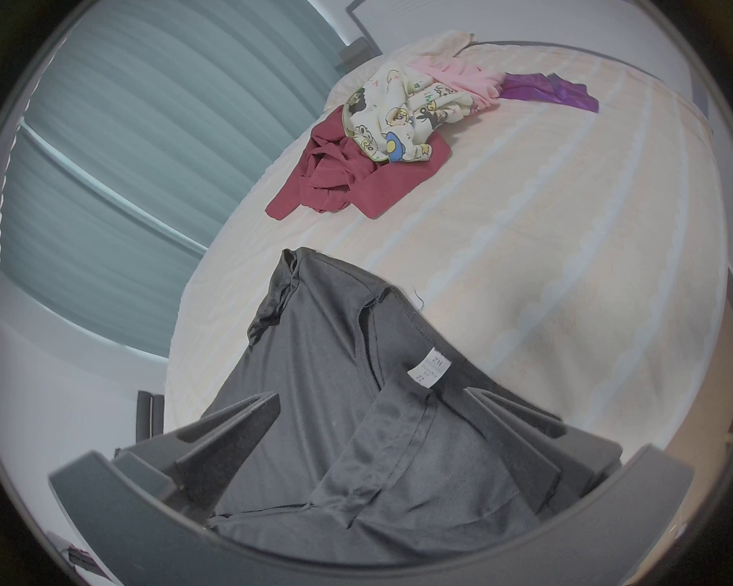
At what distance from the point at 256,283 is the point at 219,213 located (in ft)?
4.30

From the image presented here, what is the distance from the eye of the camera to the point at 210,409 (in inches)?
11.69

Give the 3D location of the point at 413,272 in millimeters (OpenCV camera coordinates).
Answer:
(45, -19, 192)

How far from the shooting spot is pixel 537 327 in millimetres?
116

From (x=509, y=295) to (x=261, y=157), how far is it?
158.6 cm

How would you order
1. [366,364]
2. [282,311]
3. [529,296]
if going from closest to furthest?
[529,296] < [366,364] < [282,311]

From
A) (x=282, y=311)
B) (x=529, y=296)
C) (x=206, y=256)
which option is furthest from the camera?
(x=206, y=256)

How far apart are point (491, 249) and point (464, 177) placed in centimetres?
10.6

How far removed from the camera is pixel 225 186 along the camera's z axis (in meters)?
1.12

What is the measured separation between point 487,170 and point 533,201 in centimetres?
7.1

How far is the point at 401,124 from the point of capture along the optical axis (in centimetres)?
18.7

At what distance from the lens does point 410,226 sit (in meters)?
0.21

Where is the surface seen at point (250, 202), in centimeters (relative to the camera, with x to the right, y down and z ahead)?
(-52.7, -41.1, 79.0)

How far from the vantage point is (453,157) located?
22.2cm

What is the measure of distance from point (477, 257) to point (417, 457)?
170 mm

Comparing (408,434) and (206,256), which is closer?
(408,434)

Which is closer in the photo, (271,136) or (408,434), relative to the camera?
(408,434)

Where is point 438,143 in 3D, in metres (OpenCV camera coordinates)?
(0.095, -0.196, 0.218)

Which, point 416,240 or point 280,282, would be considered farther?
point 280,282

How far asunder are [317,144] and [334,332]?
382mm

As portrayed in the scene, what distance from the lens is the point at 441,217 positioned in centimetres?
19.7

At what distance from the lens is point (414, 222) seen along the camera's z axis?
0.21m

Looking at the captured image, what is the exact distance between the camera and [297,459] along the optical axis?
0.17m
